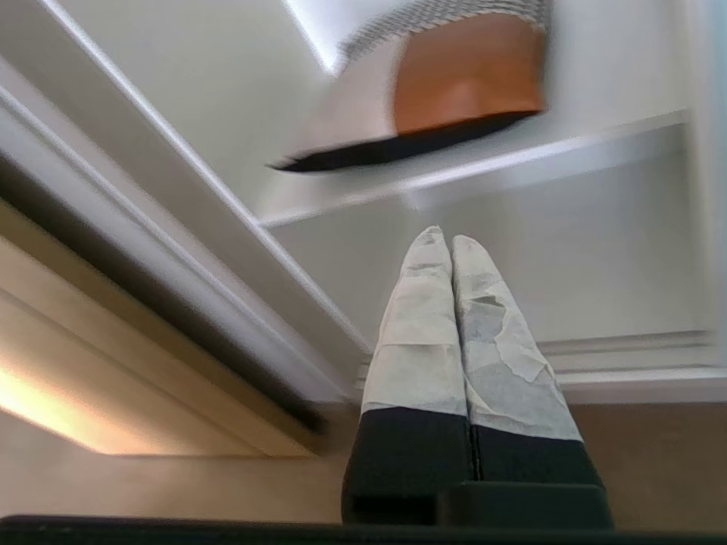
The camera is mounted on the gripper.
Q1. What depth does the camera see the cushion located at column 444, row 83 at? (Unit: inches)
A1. About 24.3 in

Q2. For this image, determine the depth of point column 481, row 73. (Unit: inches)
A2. About 23.4 in

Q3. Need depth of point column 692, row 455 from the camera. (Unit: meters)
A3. About 0.770 m

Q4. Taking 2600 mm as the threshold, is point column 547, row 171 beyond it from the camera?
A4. No

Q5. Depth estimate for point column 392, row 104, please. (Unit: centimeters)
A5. About 66.3 cm

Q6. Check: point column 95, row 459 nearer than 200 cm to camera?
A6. Yes

